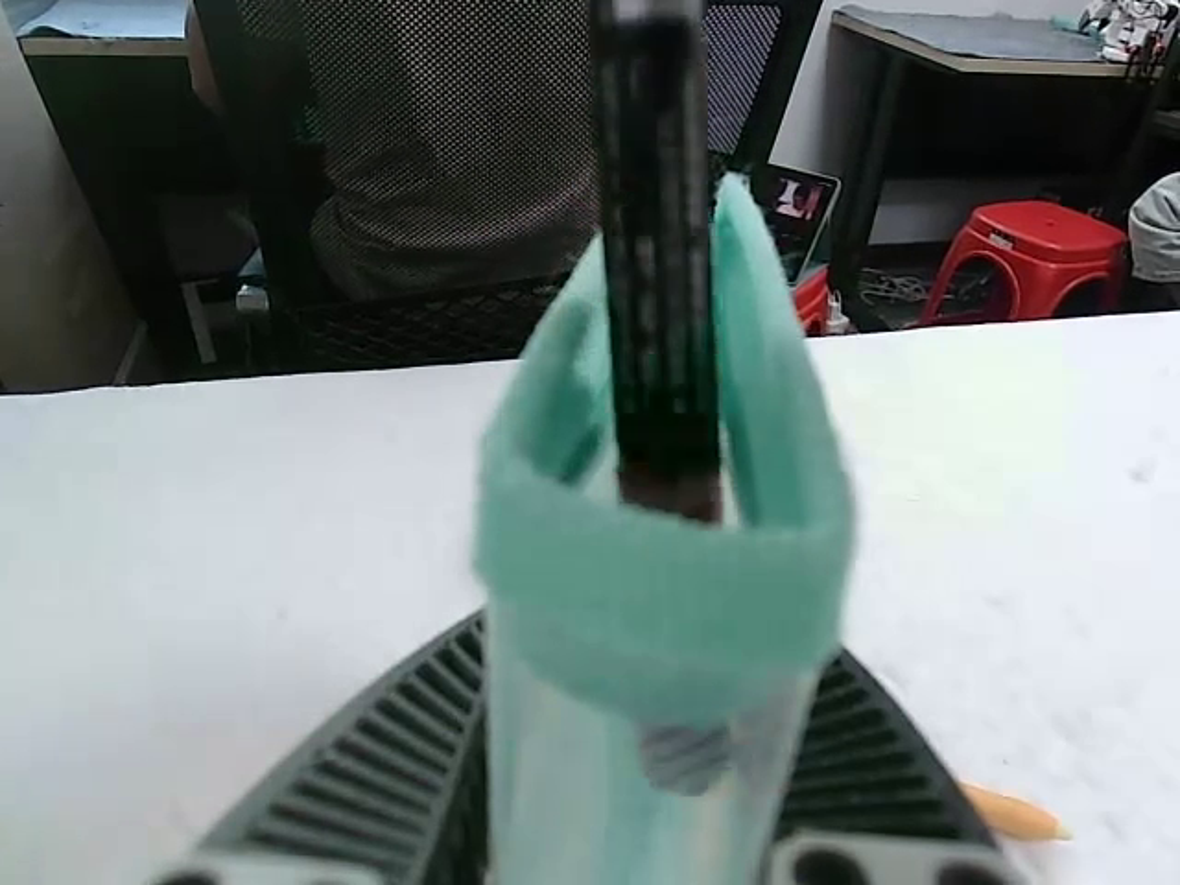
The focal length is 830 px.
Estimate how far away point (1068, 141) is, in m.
2.565
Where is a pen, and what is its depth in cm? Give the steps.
Position in the image: (655, 277)
Endpoints: (606, 263), (709, 259)
Apparent size = √((709 - 606)² + (263 - 259)²) = 103 px
Actual size ≈ 1.0 cm
Depth = focal length · actual size / apparent size = 830 · 1.0 / 103 = 8.1 cm
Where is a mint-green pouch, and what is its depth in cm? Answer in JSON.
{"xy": [662, 555], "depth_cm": 6.9}
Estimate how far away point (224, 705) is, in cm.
30.5
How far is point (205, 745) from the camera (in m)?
0.291
